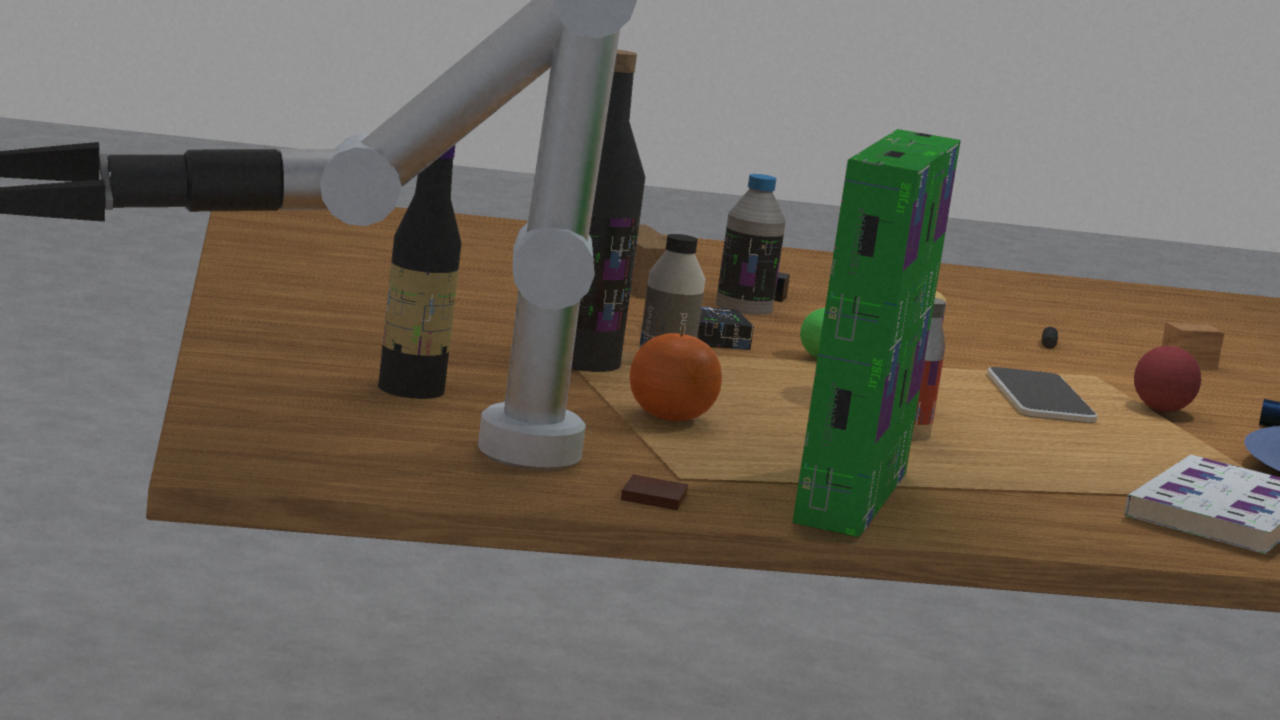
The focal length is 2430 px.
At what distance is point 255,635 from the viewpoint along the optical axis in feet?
10.552

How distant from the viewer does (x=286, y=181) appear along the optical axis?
2003 millimetres

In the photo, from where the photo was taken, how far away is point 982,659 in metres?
3.487

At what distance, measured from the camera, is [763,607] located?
3579 millimetres

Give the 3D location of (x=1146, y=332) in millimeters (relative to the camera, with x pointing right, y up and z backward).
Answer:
(589, 32, -2824)

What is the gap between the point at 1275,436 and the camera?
235.1 cm

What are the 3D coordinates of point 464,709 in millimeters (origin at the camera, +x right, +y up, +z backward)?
(-222, -441, -3068)

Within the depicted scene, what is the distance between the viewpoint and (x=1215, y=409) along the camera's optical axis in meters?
2.502

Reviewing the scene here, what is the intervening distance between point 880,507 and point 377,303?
2.254ft

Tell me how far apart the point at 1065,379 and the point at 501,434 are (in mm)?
782

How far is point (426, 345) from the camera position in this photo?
2.141 meters

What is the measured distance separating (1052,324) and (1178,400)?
388 millimetres

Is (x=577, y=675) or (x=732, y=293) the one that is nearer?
(x=732, y=293)

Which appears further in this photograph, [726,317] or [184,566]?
[184,566]

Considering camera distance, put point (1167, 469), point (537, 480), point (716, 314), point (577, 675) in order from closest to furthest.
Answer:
point (537, 480) < point (1167, 469) < point (716, 314) < point (577, 675)

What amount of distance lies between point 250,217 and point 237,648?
0.658m

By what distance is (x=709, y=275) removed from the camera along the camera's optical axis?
110.83 inches
